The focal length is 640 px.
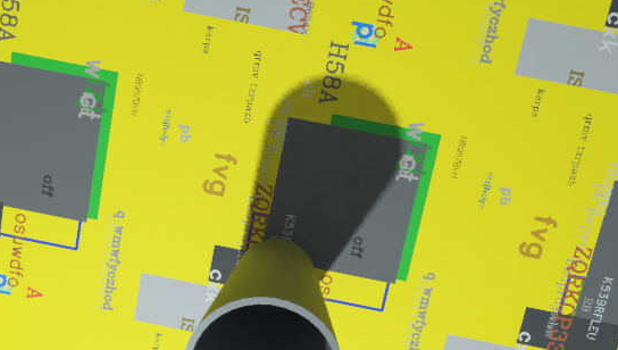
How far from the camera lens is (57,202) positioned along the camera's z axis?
0.363 m

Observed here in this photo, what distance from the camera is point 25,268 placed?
37.0 centimetres

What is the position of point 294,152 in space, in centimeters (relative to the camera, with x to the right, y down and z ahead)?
(-0.8, -1.2, 35.8)

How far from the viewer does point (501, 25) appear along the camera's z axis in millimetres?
347

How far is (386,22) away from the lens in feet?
1.134

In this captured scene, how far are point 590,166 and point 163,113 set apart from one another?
23.6 centimetres

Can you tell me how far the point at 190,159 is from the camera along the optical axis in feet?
1.176

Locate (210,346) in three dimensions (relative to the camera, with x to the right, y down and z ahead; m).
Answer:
(-0.045, 0.078, 0.293)

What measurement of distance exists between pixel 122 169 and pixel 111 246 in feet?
0.150

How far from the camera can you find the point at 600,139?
0.358m

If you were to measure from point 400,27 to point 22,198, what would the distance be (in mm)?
234

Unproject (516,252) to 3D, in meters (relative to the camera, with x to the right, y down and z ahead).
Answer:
(0.116, 0.044, 0.370)

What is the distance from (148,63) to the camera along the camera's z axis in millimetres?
348

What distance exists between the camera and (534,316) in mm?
377

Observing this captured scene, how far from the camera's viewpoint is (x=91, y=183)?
14.20 inches
